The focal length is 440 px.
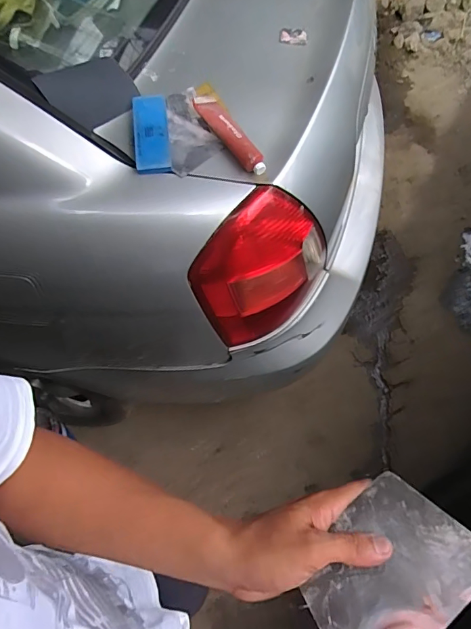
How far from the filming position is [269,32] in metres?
0.84

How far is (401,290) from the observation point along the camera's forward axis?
1.76m

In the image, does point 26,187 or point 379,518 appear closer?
point 379,518

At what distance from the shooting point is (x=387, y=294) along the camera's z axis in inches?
69.19

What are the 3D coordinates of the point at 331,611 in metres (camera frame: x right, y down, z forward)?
(0.072, 0.223, 0.336)

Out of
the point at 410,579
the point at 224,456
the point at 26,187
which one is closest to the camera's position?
the point at 410,579

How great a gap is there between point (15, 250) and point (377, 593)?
2.332 ft

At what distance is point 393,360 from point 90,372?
1116mm

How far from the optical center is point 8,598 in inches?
10.40

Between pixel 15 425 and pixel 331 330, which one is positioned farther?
pixel 331 330

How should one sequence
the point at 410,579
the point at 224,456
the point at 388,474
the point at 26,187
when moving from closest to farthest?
the point at 410,579 → the point at 388,474 → the point at 26,187 → the point at 224,456

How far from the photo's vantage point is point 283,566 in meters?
0.33

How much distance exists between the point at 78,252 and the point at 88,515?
0.49m

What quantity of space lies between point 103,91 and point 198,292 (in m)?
0.37

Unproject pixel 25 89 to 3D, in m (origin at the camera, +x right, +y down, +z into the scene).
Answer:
(-0.316, -0.339, 0.647)

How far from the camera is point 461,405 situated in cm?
144.5

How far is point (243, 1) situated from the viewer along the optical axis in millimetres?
860

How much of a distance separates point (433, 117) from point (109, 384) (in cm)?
219.0

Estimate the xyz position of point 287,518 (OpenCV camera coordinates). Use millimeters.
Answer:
(41, 161, 352)

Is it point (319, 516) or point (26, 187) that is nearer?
point (319, 516)

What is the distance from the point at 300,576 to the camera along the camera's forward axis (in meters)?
0.33

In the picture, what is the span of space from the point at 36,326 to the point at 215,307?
358mm

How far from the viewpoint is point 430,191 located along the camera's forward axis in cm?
201.9
